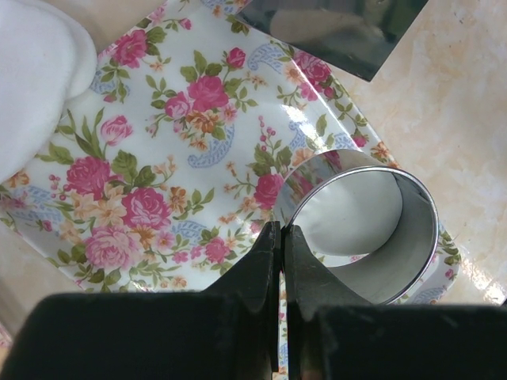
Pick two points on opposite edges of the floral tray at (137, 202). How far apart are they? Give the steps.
True size ≈ 21.4 cm
Edges: (44, 255), (315, 58)
Size in the image = sqrt((315 - 44)^2 + (255 - 58)^2) = 335 px
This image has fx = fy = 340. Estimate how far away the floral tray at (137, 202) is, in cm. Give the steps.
Depth = focal length * true size / size in the image = 340 * 21.4 / 335 = 21.7 cm
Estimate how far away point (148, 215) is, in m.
0.23
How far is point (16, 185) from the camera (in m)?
0.21
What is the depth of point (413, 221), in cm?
15.5
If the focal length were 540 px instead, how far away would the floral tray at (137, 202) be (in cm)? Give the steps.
Depth = focal length * true size / size in the image = 540 * 21.4 / 335 = 34.5 cm
